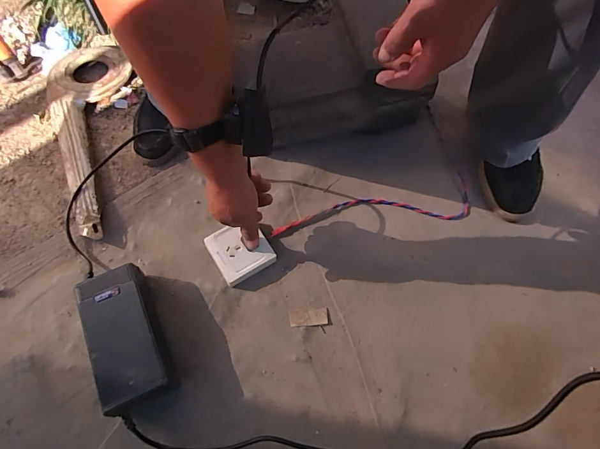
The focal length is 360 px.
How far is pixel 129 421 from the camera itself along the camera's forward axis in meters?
0.455

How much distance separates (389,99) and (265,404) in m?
0.510

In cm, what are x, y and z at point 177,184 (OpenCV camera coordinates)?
(-21.1, -6.9, 63.0)

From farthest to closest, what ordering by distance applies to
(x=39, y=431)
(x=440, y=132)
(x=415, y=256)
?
(x=440, y=132) → (x=415, y=256) → (x=39, y=431)

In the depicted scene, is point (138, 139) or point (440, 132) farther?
point (440, 132)

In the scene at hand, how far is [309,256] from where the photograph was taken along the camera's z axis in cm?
60.1

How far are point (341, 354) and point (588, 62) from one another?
476 mm

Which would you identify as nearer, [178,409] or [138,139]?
[178,409]

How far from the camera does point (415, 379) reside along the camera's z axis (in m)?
0.520

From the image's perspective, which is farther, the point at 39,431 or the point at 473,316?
the point at 473,316

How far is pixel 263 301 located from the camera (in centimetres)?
55.9

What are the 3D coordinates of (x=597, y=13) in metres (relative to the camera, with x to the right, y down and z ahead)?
(0.303, -0.216, 0.372)

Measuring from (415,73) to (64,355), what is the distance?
1.892ft

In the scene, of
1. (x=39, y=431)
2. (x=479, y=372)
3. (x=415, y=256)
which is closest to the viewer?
(x=39, y=431)

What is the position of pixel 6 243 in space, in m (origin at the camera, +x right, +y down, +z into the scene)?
(-0.471, 0.031, 0.584)

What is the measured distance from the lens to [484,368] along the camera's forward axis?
0.533 m

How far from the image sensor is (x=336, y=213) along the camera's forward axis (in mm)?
632

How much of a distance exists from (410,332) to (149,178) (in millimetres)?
509

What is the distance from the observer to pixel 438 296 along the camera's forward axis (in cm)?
57.1

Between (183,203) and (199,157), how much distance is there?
0.240 m

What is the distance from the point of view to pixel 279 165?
2.175ft

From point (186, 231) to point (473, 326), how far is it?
478 mm

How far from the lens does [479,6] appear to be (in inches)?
12.36
